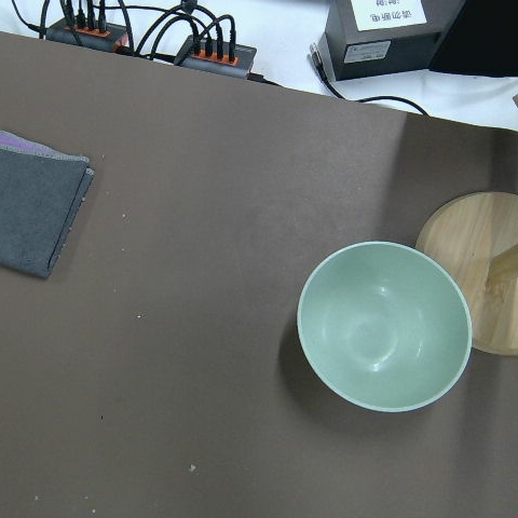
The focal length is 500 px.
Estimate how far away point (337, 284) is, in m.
0.43
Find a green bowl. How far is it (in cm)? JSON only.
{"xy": [383, 317], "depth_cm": 43.8}
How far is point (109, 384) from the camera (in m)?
0.44
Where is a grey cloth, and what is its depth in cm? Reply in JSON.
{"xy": [9, 210], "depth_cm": 48.8}
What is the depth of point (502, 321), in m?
0.43
